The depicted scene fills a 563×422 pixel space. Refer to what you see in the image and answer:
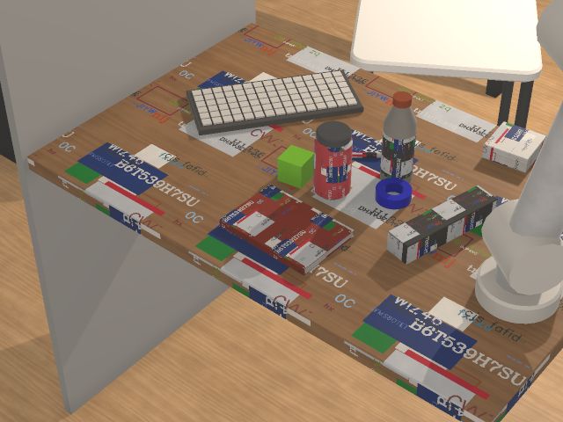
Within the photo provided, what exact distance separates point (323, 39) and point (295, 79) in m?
1.48

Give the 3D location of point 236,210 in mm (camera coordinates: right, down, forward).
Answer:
(-72, -1, 1721)

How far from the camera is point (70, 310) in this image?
83.75 inches

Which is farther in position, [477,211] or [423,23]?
[423,23]

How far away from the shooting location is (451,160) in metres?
1.84

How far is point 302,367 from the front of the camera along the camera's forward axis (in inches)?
93.49

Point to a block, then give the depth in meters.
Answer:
(296, 166), 1.761 meters

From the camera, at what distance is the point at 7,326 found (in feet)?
8.12

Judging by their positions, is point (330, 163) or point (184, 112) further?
point (184, 112)

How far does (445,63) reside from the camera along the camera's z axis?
8.126 feet

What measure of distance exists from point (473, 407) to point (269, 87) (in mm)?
793

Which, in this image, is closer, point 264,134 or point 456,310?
point 456,310

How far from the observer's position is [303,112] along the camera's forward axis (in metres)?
1.93

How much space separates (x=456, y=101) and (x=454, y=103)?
1.1 centimetres

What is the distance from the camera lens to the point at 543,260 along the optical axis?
147.8cm

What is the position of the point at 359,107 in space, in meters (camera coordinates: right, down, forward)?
(0.140, -0.186, 1.946)

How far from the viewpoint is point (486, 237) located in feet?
5.07

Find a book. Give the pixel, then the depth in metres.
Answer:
(287, 229), 1.686 metres

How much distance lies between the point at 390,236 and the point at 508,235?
0.686 feet
